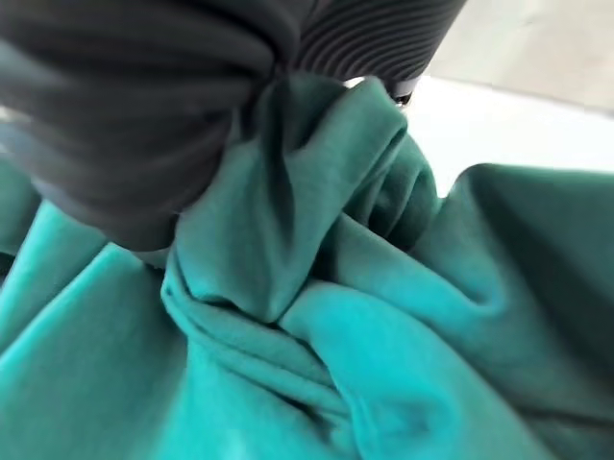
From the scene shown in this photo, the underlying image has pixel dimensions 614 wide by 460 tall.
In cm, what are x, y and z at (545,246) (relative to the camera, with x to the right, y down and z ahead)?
(5.8, 0.4, 7.7)

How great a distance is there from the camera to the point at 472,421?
64 mm

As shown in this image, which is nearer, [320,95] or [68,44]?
[68,44]

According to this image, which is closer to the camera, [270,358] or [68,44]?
[68,44]

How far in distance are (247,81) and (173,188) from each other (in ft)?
0.100

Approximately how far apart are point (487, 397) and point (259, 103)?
85 mm

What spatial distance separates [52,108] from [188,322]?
5.0cm

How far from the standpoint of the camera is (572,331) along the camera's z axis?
0.074 m

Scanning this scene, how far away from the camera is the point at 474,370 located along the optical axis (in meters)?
0.074

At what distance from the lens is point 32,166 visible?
5.9 cm

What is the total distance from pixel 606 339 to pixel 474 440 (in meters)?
0.039

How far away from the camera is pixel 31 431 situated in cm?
7.9

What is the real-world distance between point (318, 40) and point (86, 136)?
0.065m

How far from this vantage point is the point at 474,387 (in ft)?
0.223

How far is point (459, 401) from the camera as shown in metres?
0.064

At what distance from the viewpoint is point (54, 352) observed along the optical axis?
81mm

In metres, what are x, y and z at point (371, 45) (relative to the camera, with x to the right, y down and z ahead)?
(0.019, -0.054, 0.093)

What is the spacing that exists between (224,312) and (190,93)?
47 mm

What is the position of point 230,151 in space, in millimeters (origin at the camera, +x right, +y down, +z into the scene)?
(-19, -20, 76)

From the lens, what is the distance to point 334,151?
72 millimetres
